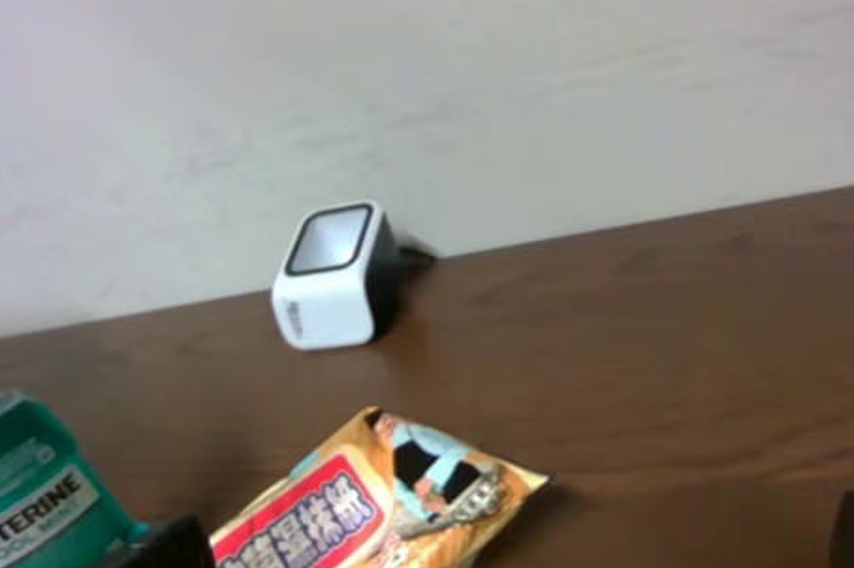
The approach-axis offset between the TCP and the white barcode scanner at (x=339, y=273) is 402mm.
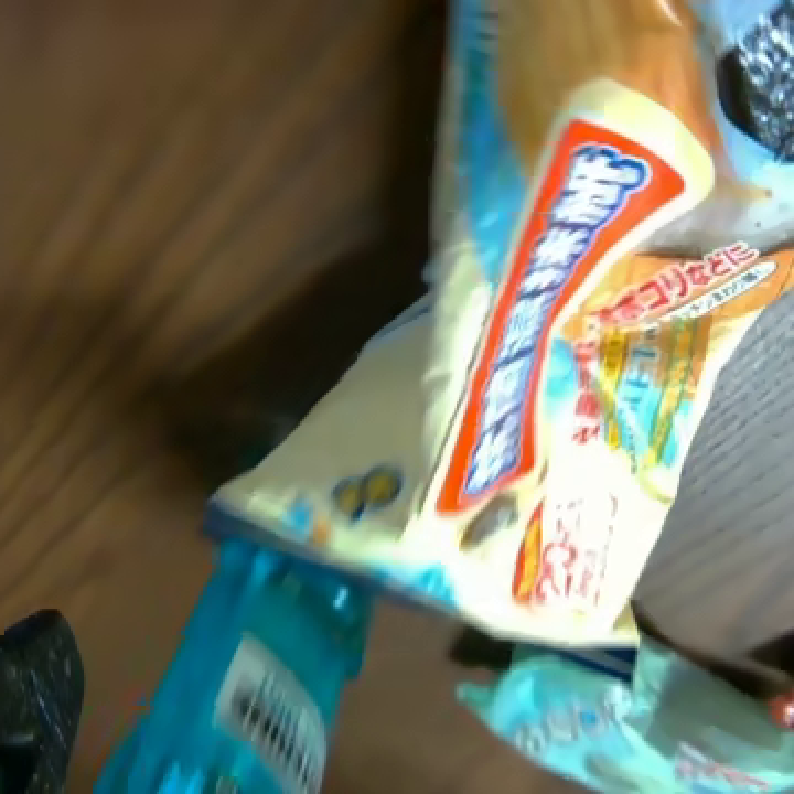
The approach-axis offset between the TCP and the packet at (x=684, y=144) is 55mm.
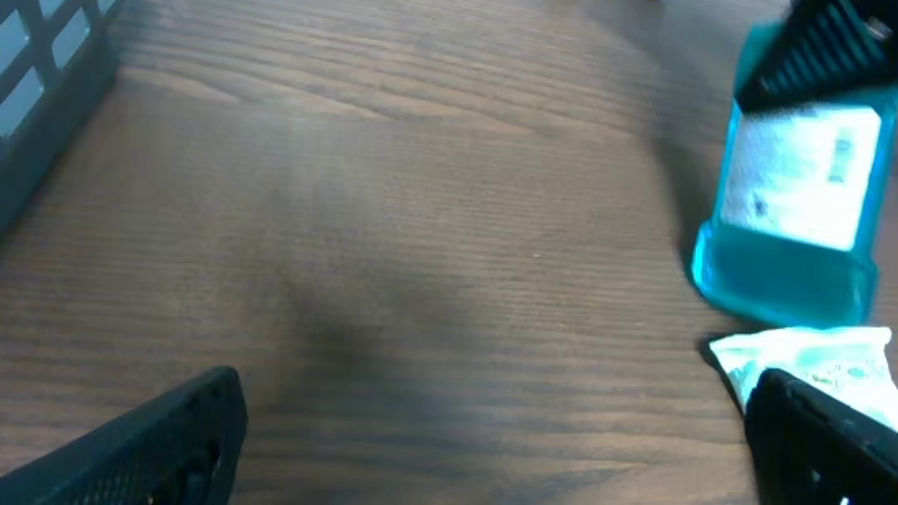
The approach-axis offset between the TCP and the blue mouthwash bottle at (x=782, y=268) is 128mm.
